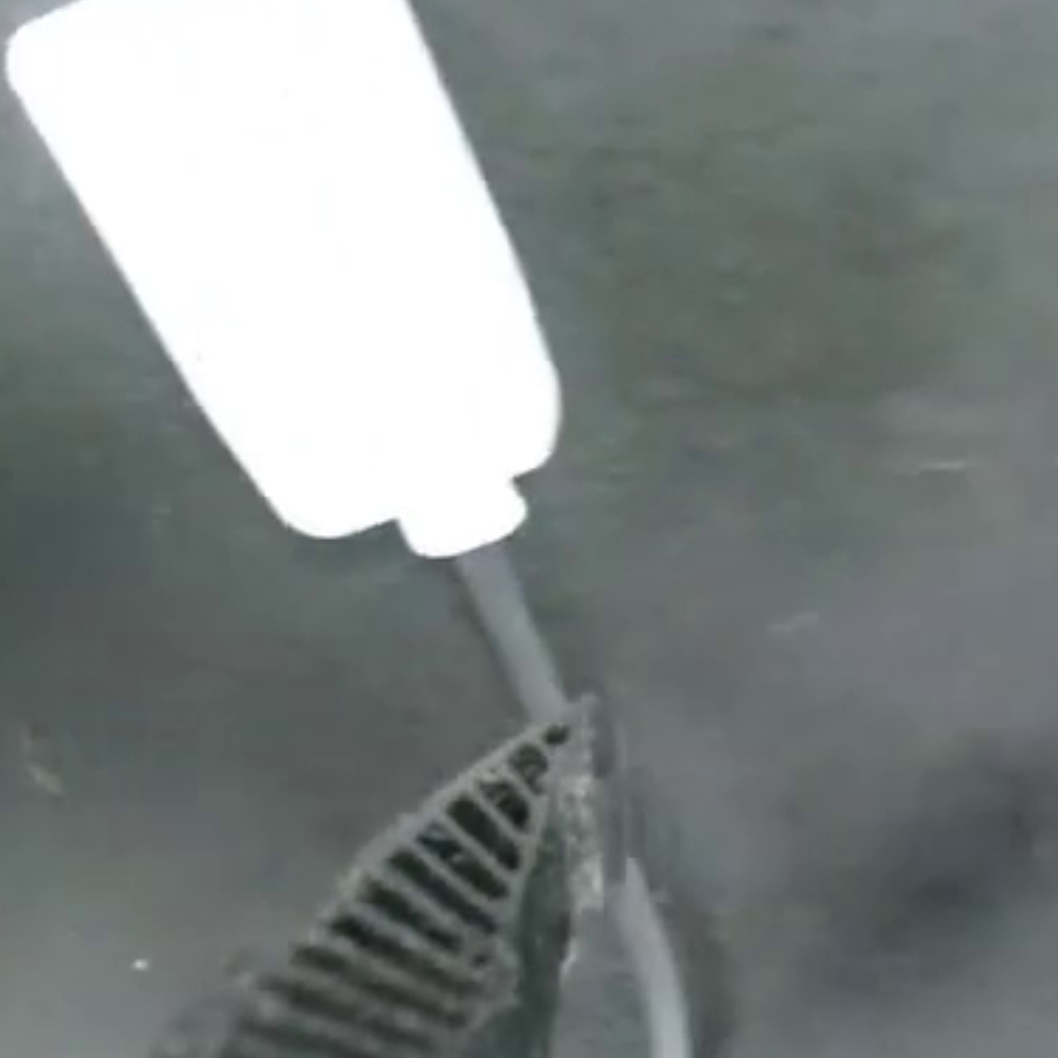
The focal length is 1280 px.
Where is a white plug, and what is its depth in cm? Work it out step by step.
Position in the image: (289, 221)
Edge pixels: (154, 328), (484, 182)
Apparent size = sqrt((484 - 154)^2 + (328 - 182)^2) = 361 px
Physical size: about 3.9 cm
Depth = focal length * physical size / apparent size = 1280 * 3.9 / 361 = 13.8 cm
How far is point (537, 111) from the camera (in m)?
0.130
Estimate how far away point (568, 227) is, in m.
0.135
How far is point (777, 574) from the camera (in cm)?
15.2
